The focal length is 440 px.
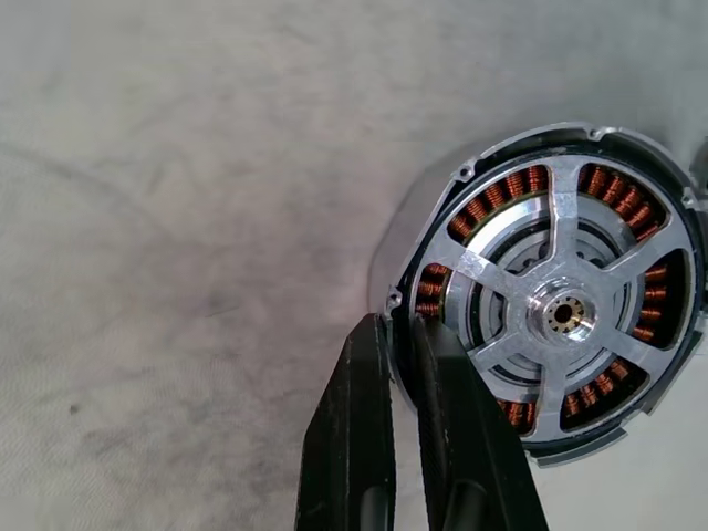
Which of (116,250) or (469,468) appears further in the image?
(116,250)

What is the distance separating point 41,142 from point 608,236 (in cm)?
12.3

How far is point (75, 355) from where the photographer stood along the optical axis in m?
0.09

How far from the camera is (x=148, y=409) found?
0.10 m

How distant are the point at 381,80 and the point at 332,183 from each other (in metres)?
0.03

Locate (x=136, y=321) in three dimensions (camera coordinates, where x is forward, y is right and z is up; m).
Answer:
(0.095, -0.047, -0.013)

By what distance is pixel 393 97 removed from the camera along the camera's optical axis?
0.384ft

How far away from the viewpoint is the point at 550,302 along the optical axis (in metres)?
0.10

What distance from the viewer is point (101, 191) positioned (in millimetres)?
88

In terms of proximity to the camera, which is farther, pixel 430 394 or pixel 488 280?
pixel 488 280

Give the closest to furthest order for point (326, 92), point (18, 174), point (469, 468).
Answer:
point (469, 468) → point (18, 174) → point (326, 92)

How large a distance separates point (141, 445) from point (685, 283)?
0.14 metres

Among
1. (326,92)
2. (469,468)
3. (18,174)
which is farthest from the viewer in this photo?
(326,92)

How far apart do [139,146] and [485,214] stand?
7.6cm

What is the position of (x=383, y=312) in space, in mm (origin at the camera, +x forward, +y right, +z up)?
(101, 8, -11)

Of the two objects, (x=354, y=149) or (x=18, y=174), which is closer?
(x=18, y=174)

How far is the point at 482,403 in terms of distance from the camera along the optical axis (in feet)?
0.24

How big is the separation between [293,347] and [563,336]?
65mm

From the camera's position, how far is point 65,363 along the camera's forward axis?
0.09 metres

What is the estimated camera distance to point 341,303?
0.12 metres

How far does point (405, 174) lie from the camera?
0.397ft

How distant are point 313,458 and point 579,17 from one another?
161 mm

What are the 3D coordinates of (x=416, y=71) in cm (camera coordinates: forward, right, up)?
(11.9, 1.8, 5.3)
